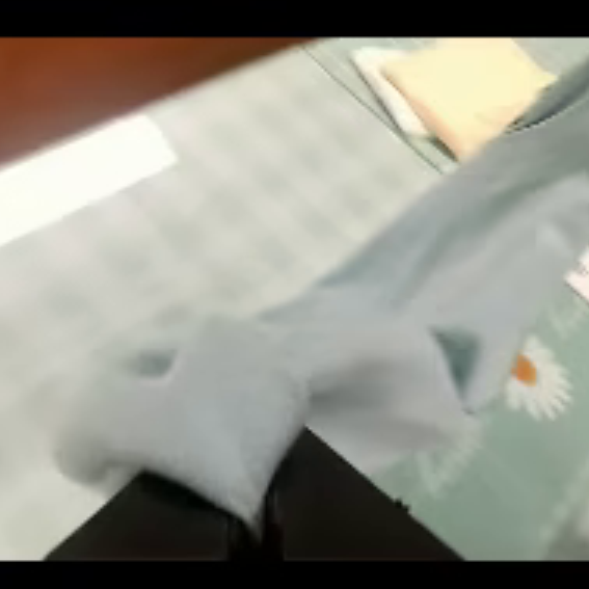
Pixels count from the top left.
Tell me the distance from the camera to point (7, 459).
Answer: Approx. 590 mm
depth of point (104, 204)
Answer: Approx. 775 mm
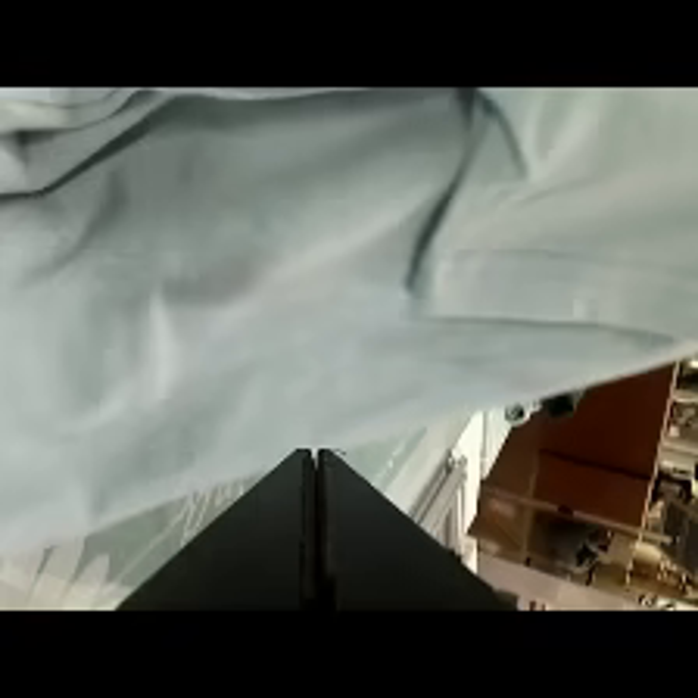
Tell me the distance from the camera to point (35, 584).
Answer: Approx. 224 mm
depth of point (42, 468)
Answer: Approx. 218 mm
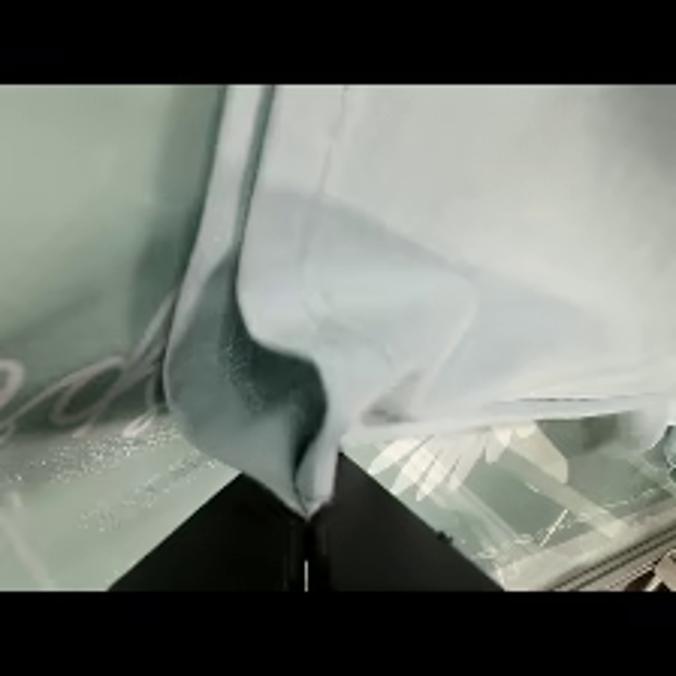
Tell me the distance from the camera to point (191, 306).
Answer: Approx. 137 mm
depth of point (25, 122)
Answer: Approx. 105 mm
